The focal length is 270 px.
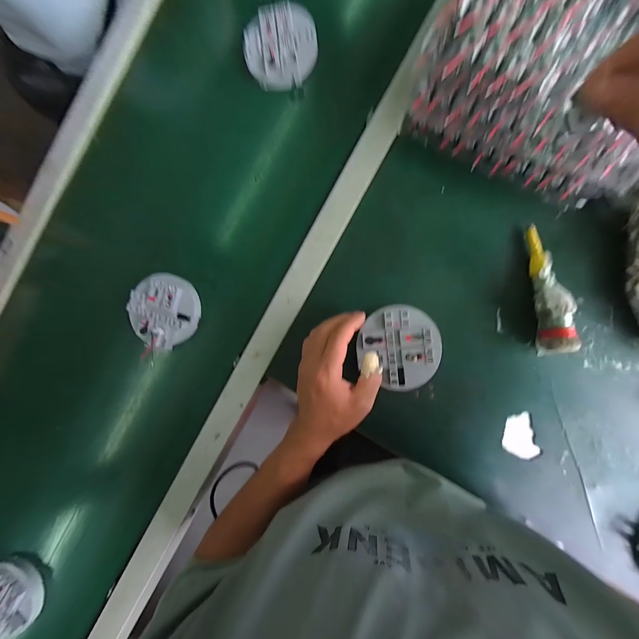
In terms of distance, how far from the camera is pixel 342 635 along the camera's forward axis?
0.158m

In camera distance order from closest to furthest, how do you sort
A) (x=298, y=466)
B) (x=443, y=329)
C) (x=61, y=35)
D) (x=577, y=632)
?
(x=577, y=632), (x=298, y=466), (x=443, y=329), (x=61, y=35)

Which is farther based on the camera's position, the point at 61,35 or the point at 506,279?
the point at 61,35

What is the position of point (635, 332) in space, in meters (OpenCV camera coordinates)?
(0.373, 0.015, 0.317)

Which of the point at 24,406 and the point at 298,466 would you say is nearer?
the point at 298,466

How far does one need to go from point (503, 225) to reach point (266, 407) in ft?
1.584

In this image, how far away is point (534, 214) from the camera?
12.88 inches

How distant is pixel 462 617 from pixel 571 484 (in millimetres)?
268

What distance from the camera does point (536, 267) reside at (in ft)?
1.062

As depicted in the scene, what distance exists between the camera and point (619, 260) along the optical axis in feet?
1.050

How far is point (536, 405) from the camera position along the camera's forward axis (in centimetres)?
33.2

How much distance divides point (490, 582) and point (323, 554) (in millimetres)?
122

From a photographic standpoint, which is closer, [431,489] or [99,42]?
[431,489]

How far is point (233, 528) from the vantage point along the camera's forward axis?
31.0cm

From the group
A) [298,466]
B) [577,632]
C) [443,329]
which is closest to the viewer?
[577,632]

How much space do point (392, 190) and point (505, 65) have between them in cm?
15.0

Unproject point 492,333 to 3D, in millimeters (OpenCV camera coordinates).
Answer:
(220, 18, 343)

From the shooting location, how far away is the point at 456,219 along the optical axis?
1.172ft

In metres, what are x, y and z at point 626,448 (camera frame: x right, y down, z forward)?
(0.363, 0.153, 0.318)

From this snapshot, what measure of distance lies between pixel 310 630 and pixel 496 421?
296mm

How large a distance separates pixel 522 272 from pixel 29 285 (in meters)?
0.756

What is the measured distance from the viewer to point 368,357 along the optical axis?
1.013 ft

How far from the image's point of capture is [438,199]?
359mm
